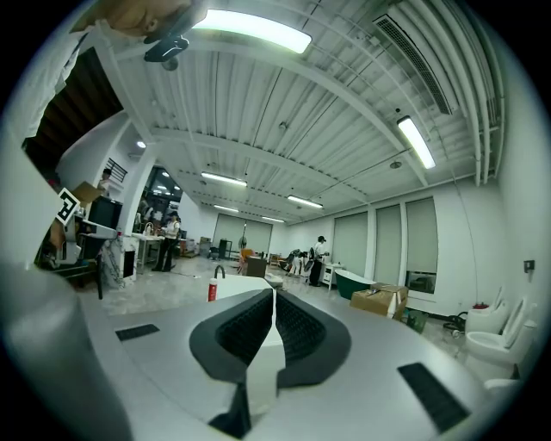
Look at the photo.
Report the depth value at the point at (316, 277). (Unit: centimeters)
407.6

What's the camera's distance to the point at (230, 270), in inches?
178.8

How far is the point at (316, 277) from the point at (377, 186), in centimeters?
329.5

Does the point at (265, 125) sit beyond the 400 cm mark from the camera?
no

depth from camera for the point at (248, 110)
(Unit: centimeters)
151.1

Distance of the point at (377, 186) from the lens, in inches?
110.0

